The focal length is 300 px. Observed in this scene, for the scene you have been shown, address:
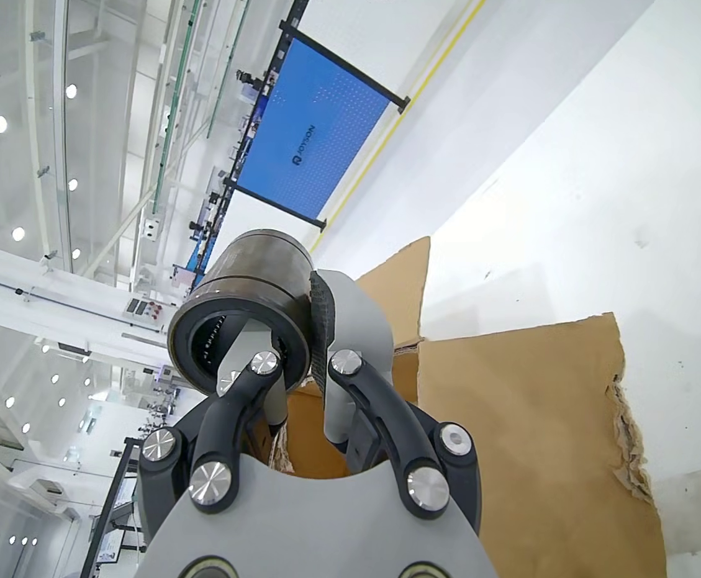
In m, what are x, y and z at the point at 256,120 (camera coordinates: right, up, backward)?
(-0.867, 1.499, -2.576)

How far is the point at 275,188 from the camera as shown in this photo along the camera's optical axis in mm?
3051

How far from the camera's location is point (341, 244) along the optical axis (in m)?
2.94

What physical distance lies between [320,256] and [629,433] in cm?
322.8

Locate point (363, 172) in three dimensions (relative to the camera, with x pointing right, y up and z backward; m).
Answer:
(0.092, 1.157, -2.994)

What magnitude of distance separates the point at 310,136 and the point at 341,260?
1185 millimetres

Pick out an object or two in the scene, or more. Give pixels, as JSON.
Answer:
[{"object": "hollow cylinder", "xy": [240, 310]}]

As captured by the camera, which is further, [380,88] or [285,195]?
[285,195]

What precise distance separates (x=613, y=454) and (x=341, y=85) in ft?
9.45

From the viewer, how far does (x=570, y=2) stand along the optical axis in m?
1.30

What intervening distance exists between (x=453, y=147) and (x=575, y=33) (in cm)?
73.6

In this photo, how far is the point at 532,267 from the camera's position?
1.188 ft

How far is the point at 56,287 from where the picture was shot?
10.823ft

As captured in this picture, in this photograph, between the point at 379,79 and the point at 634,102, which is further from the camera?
the point at 379,79

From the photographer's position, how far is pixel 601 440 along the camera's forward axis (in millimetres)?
231

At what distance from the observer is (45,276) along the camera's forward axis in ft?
10.66

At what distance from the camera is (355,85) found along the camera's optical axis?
244.5 centimetres

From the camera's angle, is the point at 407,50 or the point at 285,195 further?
the point at 285,195
